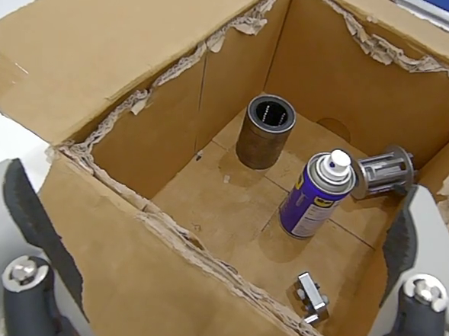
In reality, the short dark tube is two inches wide.
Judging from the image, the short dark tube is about three inches long.
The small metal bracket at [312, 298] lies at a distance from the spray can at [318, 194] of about four inches.
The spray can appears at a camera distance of twelve inches.
